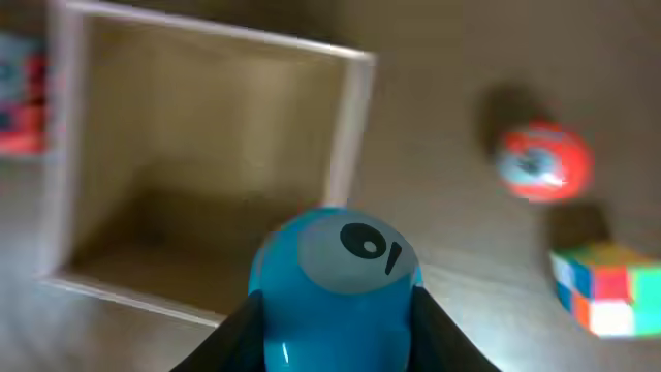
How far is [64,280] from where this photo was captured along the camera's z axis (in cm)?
23.1

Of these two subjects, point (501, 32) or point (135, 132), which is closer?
point (501, 32)

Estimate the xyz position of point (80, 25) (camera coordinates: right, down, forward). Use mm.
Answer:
(-163, -105, 219)

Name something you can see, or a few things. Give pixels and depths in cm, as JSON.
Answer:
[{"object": "ball", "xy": [542, 160], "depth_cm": 23.0}, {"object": "blue toy", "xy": [336, 284], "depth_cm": 7.9}, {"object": "cube", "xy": [606, 287], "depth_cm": 24.2}]

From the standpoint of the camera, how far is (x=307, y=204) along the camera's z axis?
0.30m

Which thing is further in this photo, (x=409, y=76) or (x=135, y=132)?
(x=135, y=132)

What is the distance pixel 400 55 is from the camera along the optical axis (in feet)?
0.92

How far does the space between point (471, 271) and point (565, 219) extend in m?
0.09

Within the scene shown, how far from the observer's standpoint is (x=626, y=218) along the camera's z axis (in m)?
0.28

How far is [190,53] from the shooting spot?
291mm

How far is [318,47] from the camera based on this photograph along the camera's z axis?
0.636 feet

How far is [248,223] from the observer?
0.31 m

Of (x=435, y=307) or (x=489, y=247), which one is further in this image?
(x=489, y=247)

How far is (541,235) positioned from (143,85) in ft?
1.23

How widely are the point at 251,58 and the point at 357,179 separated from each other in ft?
0.46

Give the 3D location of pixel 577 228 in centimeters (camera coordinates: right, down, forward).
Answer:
(21.5, 3.8, 28.5)

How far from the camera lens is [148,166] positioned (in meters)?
0.32

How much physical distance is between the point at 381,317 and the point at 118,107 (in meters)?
0.29
